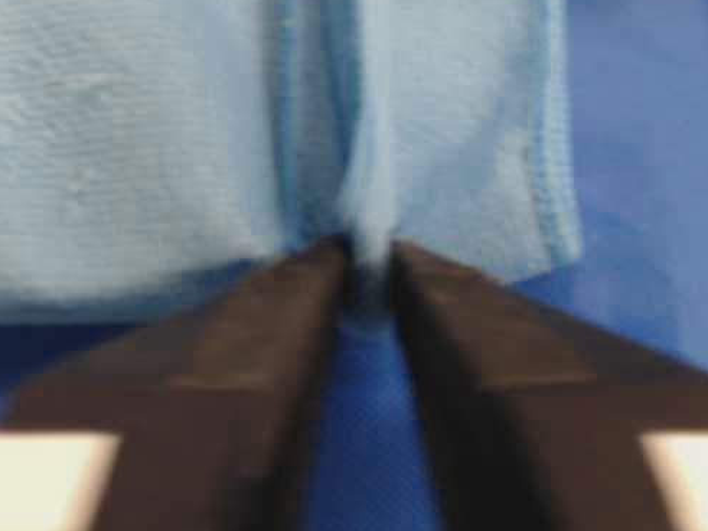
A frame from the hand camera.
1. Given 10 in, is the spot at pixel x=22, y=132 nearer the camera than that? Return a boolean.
true
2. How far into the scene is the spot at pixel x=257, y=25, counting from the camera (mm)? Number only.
173
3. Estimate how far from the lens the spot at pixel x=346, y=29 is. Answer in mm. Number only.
170
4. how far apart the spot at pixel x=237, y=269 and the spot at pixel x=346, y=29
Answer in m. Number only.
0.049
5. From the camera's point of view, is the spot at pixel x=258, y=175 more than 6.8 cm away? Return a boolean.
true
